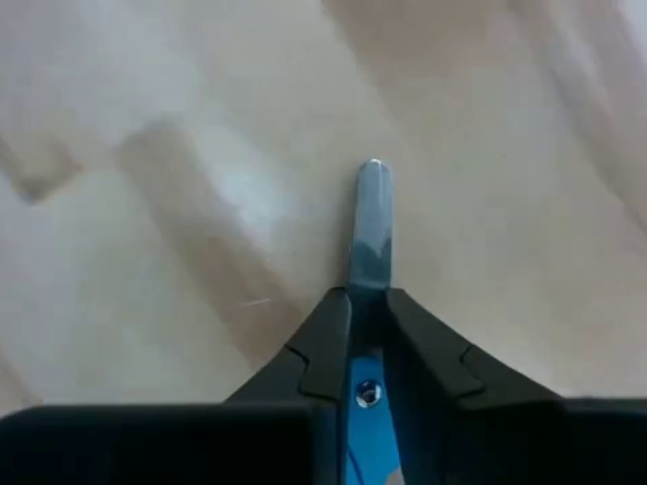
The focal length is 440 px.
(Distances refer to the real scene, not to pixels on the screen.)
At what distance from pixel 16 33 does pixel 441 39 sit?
0.10 meters

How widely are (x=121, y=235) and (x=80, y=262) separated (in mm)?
13

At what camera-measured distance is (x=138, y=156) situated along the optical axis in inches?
4.26

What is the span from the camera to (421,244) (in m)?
0.11

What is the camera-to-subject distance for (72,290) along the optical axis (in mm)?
115

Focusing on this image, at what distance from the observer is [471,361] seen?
69 mm

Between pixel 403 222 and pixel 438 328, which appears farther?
pixel 403 222

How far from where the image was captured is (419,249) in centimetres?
10.9

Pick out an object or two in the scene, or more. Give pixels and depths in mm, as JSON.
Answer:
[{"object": "pivot screw", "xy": [365, 391], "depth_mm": 101}]

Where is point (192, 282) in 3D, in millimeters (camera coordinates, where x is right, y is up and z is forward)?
(-33, -10, 113)

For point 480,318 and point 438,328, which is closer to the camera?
point 438,328

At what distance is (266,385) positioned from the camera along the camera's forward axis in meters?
0.06

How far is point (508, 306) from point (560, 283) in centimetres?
1.4

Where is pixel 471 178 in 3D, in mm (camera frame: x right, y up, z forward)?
(36, 15, 106)

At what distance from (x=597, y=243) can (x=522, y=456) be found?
84 millimetres

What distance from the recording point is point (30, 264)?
114 mm

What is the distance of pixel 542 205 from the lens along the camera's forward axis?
0.347 ft
